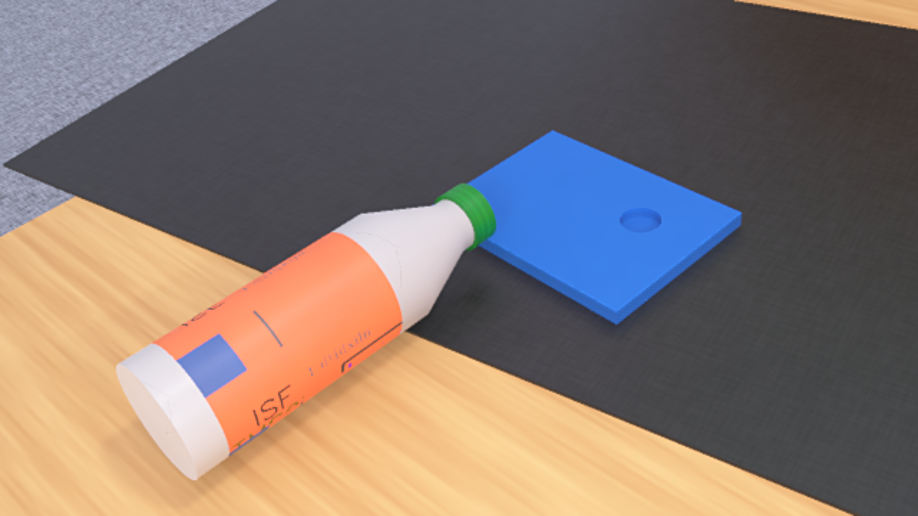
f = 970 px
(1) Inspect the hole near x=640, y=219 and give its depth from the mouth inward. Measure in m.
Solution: 0.006 meters
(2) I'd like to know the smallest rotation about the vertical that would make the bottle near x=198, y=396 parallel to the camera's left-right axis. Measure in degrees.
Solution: 44 deg
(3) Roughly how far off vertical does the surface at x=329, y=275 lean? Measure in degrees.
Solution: 67 deg
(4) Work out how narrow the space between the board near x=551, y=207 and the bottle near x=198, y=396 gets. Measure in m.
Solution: 0.007 meters
